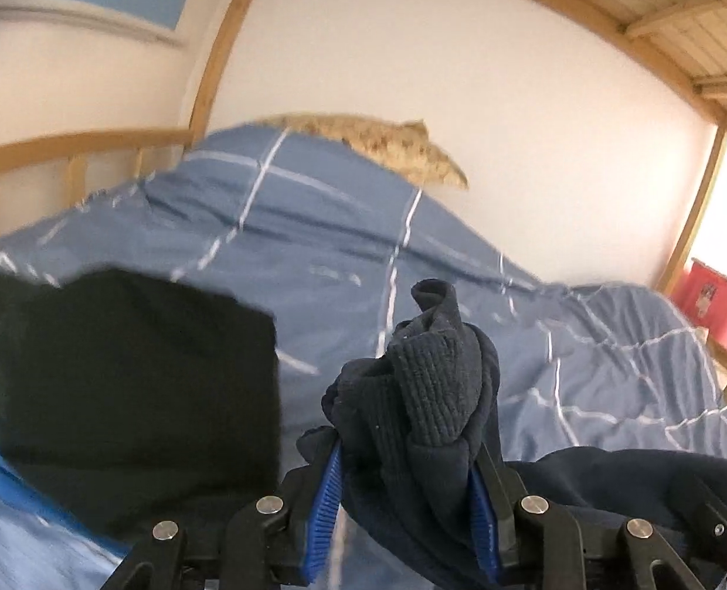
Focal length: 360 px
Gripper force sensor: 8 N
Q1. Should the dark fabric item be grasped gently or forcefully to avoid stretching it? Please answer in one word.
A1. Gently

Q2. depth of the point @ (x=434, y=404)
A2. Around 3.7 inches.

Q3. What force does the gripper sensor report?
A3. 8 newtons

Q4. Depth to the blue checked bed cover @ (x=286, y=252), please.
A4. Around 25.9 inches.

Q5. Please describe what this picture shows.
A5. The picture shows grippers with blue pads and a bunched dark ribbed fabric above a blue bed cover with white lines, with another dark cloth to the left and a pale wall behind.

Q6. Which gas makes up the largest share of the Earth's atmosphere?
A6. Nitrogen

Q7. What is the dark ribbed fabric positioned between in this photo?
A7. The dark ribbed fabric is between the jaws of the gripper.

